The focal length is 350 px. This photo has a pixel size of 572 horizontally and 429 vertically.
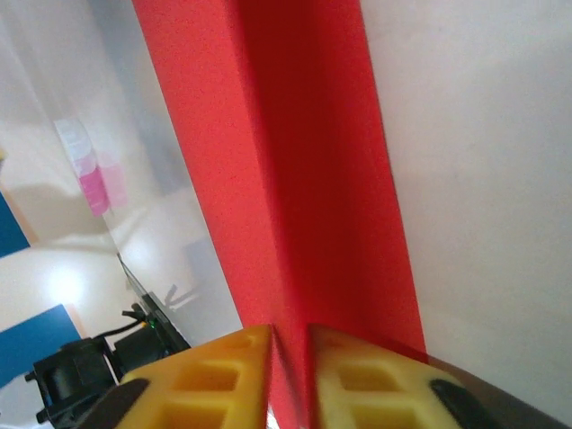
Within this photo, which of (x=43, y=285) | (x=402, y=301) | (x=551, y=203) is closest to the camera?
(x=551, y=203)

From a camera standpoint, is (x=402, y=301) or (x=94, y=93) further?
(x=94, y=93)

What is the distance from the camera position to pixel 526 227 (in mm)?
47

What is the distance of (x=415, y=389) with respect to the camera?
2.39 inches

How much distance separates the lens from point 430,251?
0.204ft

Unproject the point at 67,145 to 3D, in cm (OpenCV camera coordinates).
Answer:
(-22.8, -7.2, 36.4)

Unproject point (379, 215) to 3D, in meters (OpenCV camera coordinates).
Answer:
(0.017, 0.000, 0.065)

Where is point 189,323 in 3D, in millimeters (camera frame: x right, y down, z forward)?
(-88, 100, 322)

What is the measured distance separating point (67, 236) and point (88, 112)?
0.436 m

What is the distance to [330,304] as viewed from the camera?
2.84 inches

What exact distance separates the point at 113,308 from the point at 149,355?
1.150ft

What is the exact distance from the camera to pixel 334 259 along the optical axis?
69 millimetres

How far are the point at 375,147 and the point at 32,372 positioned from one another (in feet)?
1.556

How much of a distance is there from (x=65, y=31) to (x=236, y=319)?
0.823ft

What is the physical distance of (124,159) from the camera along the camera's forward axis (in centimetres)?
26.0

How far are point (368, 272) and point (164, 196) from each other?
0.165m

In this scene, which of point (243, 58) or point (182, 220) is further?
point (182, 220)

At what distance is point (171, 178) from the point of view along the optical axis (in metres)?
0.180

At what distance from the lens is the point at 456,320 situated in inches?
2.50

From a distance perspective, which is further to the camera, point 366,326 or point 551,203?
point 366,326

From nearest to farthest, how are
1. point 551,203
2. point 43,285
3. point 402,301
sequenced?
point 551,203, point 402,301, point 43,285

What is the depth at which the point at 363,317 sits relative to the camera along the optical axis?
0.073 m

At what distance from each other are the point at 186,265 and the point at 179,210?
0.054 m
